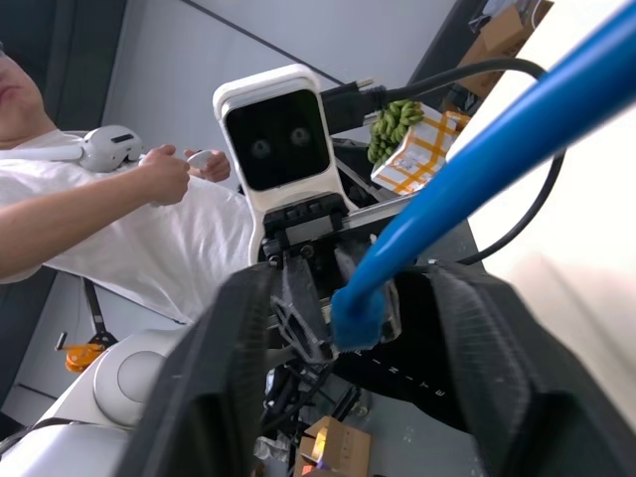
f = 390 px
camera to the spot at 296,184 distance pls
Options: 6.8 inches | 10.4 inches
6.8 inches
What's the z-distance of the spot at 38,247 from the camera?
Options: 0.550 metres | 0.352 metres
0.550 metres
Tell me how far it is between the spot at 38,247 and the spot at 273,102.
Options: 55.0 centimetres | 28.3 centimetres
55.0 centimetres
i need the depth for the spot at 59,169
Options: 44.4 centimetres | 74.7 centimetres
74.7 centimetres
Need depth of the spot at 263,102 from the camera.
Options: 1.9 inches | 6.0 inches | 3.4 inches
6.0 inches
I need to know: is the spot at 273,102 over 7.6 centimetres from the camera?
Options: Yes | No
Yes
